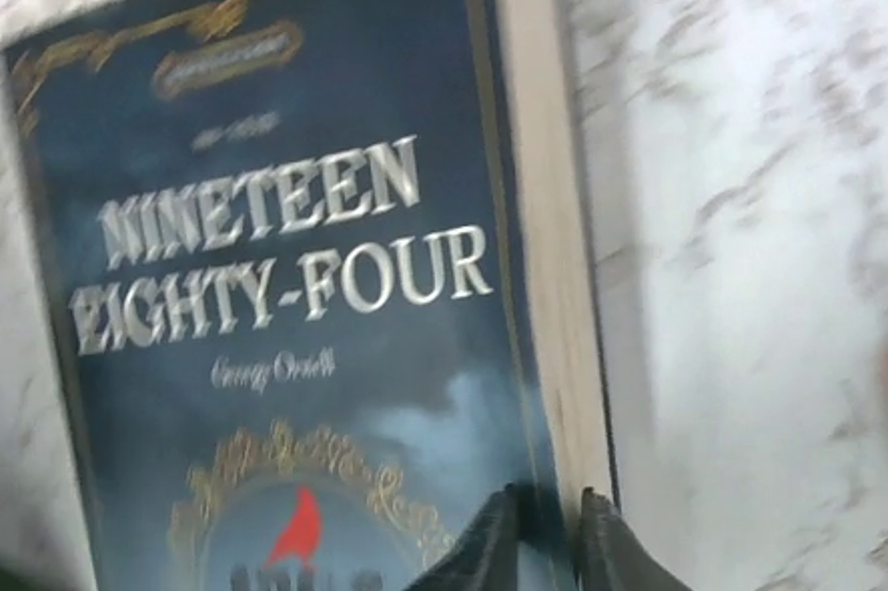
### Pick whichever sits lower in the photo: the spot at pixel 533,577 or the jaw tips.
the spot at pixel 533,577

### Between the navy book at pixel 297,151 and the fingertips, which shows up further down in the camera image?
the fingertips

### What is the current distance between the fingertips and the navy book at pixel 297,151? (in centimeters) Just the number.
9.3

